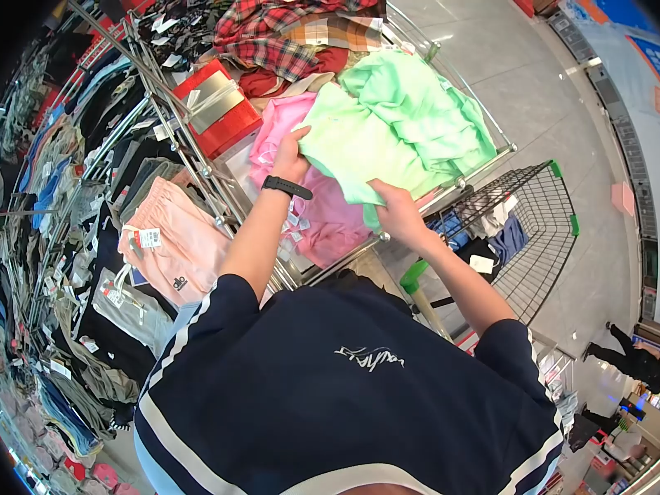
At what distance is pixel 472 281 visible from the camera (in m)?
0.353

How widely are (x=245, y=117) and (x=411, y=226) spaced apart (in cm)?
48.6

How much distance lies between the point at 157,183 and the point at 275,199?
353mm

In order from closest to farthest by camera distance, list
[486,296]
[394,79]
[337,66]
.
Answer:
[486,296]
[394,79]
[337,66]

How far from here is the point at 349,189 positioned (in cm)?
41.0

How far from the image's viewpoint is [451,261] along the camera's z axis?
0.369 metres

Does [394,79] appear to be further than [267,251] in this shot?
Yes

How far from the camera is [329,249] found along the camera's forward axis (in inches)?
26.70

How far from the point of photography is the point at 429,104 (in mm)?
597

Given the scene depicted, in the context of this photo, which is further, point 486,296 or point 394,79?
point 394,79

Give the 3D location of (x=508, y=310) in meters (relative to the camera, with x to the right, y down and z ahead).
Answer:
(0.296, 0.101, 0.335)

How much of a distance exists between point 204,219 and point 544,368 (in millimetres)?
1584

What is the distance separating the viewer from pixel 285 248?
0.689 meters

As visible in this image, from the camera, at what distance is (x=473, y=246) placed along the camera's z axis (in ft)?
3.193

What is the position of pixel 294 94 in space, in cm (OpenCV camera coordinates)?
(-10.6, -43.4, 61.7)

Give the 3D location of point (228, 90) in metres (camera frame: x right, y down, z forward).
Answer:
(-0.273, -0.418, 0.539)

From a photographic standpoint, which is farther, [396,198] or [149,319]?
[149,319]

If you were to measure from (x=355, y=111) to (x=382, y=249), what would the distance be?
1.257 meters

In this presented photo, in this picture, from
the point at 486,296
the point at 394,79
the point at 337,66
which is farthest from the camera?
the point at 337,66

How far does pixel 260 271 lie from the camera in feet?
1.254

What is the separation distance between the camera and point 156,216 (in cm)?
51.2

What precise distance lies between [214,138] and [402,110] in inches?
19.99

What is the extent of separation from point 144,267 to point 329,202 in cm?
51.5
